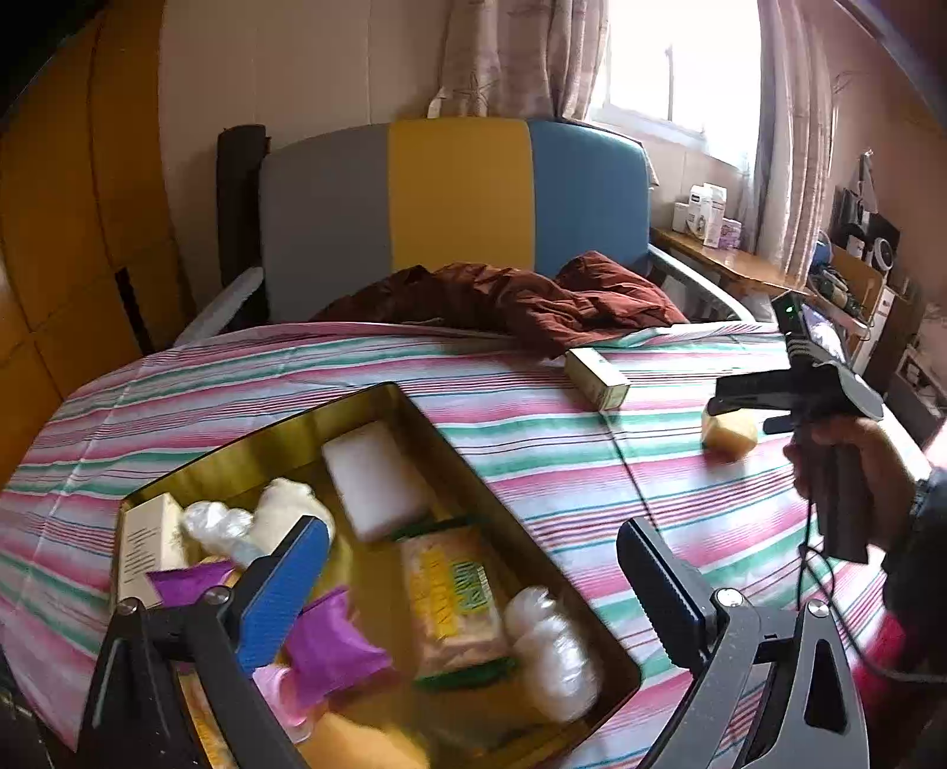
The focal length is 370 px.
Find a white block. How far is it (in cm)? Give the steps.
Location: (373, 480)
Opposite edges: (339, 498), (412, 462)
Size in the image = √((412 − 339)² + (498 − 462)²) = 81 px
True size ≈ 6.1 cm
Depth = focal length × true size / size in the image = 370 × 6.1 / 81 = 27.9 cm
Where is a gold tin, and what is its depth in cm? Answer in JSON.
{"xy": [261, 441], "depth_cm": 25.7}
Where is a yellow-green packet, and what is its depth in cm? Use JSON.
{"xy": [456, 598], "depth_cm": 18.5}
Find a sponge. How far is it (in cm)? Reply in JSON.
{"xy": [731, 438], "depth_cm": 29.0}
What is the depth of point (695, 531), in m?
0.239
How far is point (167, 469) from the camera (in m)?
0.281
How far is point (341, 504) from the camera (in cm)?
26.2
